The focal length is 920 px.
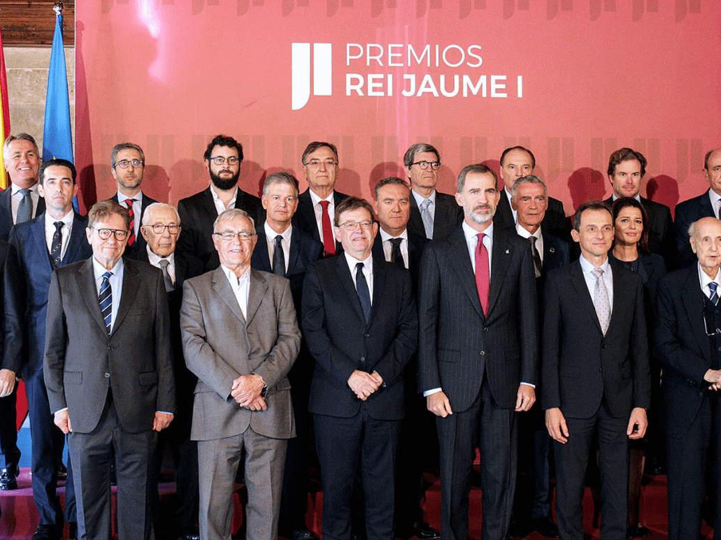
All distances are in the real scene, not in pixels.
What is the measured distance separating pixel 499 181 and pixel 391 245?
60.8 inches

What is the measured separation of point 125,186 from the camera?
4.65m

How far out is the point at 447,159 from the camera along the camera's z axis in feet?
18.1

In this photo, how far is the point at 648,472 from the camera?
15.2 ft

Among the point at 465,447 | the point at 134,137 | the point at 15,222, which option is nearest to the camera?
the point at 465,447

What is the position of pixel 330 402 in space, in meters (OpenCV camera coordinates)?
(-0.12, 0.53, 3.65)

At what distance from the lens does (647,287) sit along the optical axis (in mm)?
3973

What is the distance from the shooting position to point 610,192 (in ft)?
18.2

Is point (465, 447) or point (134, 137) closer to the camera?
point (465, 447)

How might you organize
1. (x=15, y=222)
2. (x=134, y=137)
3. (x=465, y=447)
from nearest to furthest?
1. (x=465, y=447)
2. (x=15, y=222)
3. (x=134, y=137)

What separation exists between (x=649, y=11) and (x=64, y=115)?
12.0 ft

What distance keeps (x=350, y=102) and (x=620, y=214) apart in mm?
2051

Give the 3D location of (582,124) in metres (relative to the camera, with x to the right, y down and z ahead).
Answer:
(1.36, -0.89, 5.57)

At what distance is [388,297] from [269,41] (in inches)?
96.3

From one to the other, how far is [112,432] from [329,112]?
2595 mm

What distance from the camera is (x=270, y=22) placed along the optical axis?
5.57 m

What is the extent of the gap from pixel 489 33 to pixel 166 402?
3.15m

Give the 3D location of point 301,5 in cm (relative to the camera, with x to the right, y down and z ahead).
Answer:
(-35, -158, 558)

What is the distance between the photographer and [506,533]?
3.66 metres

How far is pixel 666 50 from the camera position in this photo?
18.4ft

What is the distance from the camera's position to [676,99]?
558 cm

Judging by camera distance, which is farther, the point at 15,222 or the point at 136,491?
the point at 15,222
